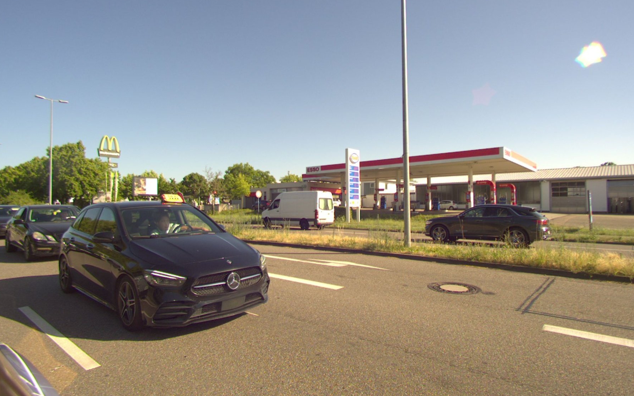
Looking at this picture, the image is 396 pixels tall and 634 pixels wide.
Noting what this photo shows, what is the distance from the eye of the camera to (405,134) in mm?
9875

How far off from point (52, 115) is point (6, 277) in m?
28.8

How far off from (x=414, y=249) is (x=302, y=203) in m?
15.1

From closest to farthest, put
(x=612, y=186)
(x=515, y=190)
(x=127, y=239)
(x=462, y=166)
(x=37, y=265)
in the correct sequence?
(x=127, y=239) → (x=37, y=265) → (x=462, y=166) → (x=515, y=190) → (x=612, y=186)

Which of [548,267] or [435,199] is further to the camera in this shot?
[435,199]

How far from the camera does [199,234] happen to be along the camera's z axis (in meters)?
5.07

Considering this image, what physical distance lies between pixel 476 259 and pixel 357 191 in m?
24.1

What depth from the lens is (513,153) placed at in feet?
111

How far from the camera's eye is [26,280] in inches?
273

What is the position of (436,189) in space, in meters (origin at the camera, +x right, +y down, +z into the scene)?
(15.81, -1.13, 47.28)

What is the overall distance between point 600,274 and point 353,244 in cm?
567

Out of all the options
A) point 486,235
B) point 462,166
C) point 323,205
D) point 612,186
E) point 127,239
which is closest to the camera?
point 127,239

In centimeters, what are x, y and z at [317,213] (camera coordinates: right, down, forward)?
(1, 94, 2307)

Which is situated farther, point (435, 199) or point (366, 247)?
point (435, 199)

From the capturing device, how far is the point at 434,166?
37.7 m

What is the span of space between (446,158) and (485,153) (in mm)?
3467

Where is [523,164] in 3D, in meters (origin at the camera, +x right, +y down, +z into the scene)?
(21.23, -3.36, 36.94)

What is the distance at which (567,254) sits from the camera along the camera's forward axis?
7.45 meters

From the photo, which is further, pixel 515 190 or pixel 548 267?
pixel 515 190

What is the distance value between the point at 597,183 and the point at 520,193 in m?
8.64

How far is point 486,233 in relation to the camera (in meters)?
14.0

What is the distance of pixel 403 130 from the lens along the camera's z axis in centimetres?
989

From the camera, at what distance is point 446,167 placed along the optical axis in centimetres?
3749
